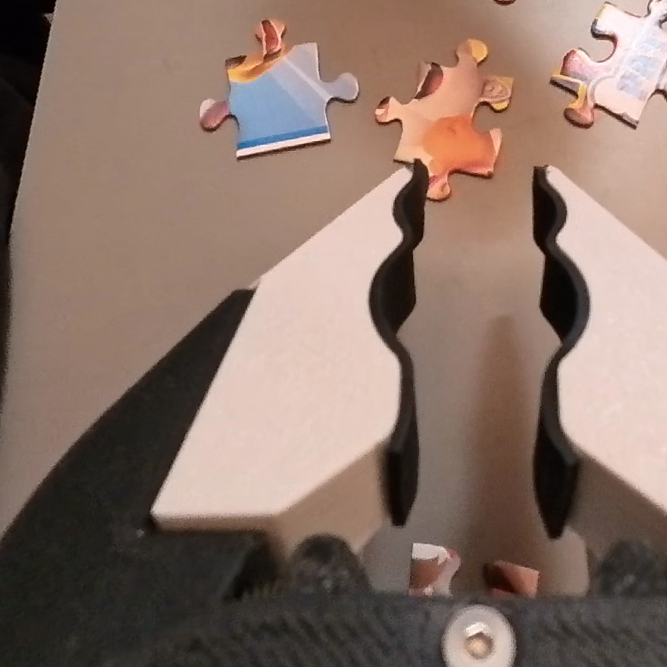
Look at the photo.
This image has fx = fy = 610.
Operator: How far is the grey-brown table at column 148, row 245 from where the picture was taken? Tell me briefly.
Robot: The depth of the grey-brown table at column 148, row 245 is 207 mm.
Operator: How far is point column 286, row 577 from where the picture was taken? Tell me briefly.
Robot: The depth of point column 286, row 577 is 75 mm.
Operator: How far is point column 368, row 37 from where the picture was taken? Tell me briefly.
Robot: The depth of point column 368, row 37 is 202 mm.
